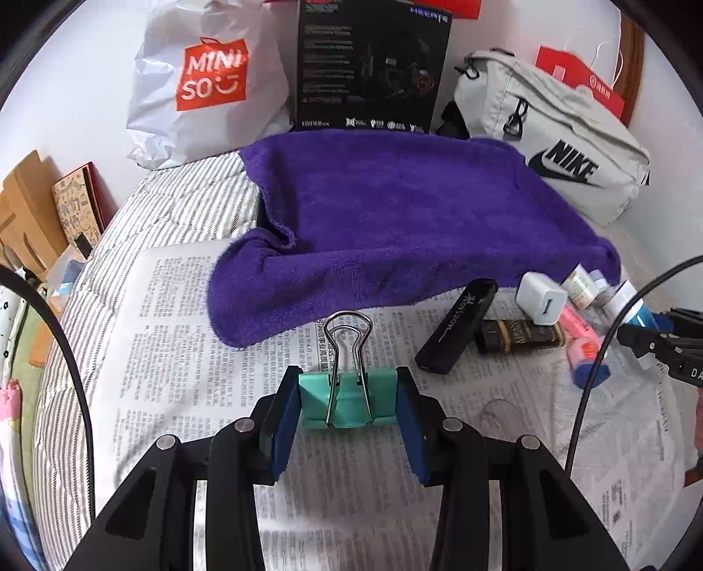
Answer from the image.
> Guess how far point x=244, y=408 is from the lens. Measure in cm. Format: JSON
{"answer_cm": 12.2}
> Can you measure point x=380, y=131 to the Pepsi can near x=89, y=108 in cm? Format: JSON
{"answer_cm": null}
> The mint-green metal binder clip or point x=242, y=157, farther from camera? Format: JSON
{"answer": "point x=242, y=157"}
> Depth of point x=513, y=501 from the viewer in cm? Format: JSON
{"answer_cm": 4.8}
